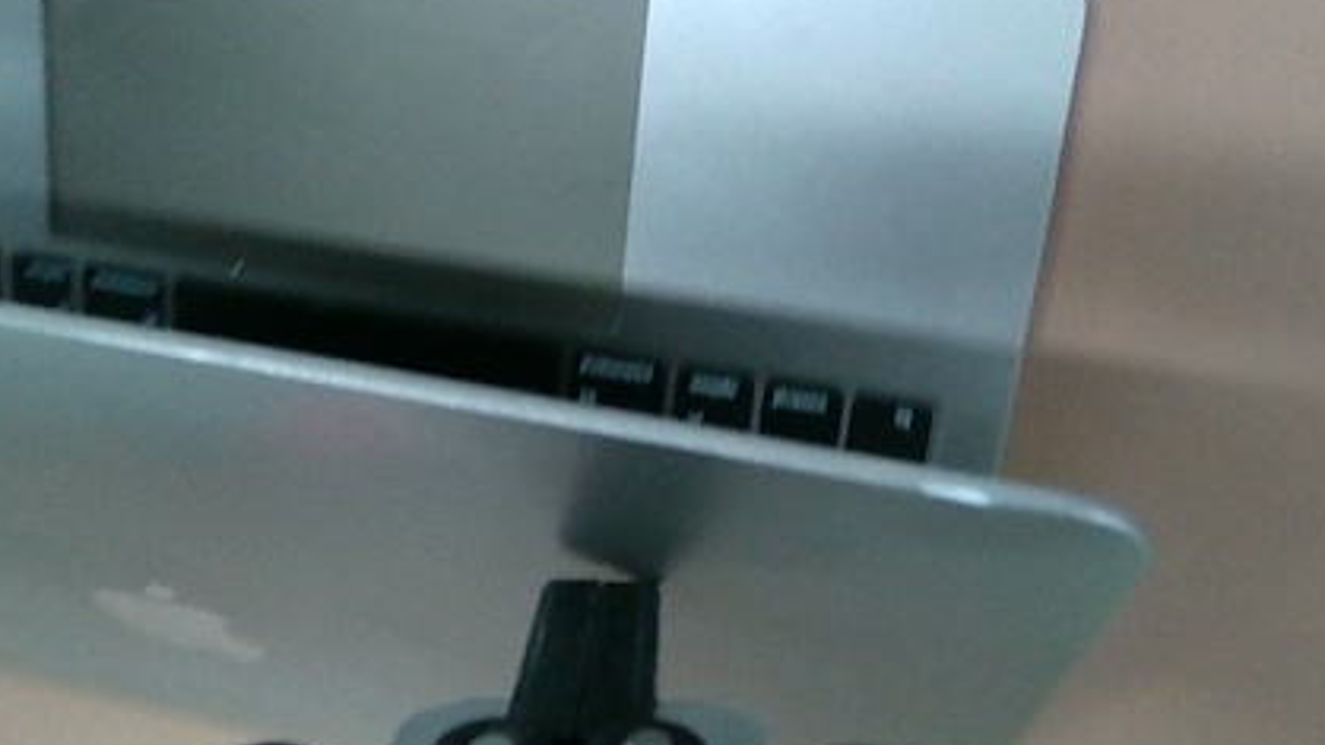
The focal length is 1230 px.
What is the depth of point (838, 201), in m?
0.249
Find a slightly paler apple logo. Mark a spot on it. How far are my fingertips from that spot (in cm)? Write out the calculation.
Where the fingertips would meet: at (605, 657), depth ≈ 16.4 cm
Slightly paler apple logo: at (153, 610), depth ≈ 22.0 cm
Ahead = object depth − fingertip depth = 22.0 − 16.4 = 5.6 cm
Right of the fingertips ≈ -8.5 cm
Down from the fingertips ≈ 1.2 cm
Straight-line distance = √(ahead² + right² + down²) = √(5.6² + (-8.5)² + 1.2²) = 10.2 cm
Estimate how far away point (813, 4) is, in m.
0.241
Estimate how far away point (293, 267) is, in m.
0.275
